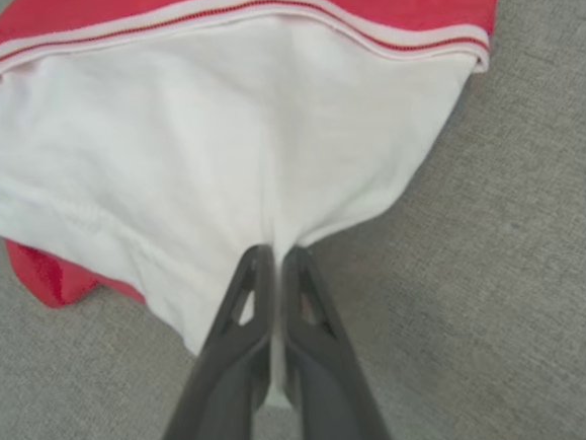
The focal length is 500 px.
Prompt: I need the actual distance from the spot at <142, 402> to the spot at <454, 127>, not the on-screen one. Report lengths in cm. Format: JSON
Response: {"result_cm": 16.1}

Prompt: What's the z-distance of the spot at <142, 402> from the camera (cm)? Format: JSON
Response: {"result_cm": 19.5}

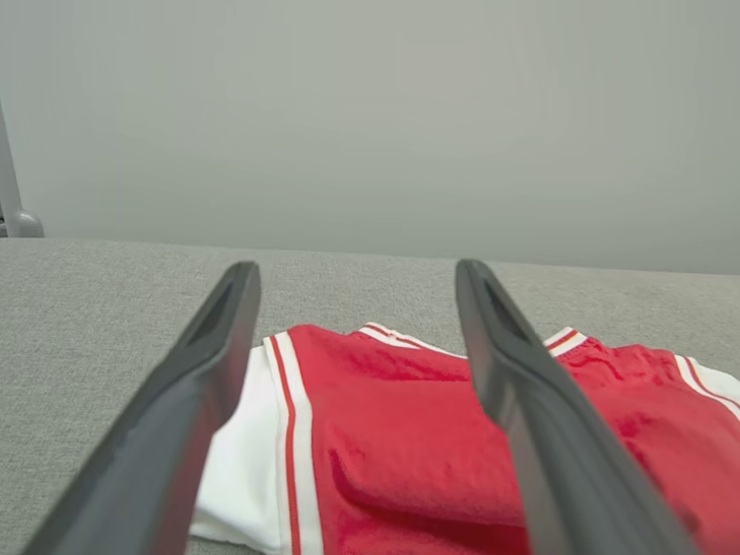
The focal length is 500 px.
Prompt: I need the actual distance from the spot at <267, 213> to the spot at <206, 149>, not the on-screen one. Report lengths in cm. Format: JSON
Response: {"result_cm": 11.6}

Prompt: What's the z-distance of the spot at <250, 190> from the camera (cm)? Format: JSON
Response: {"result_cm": 64.7}

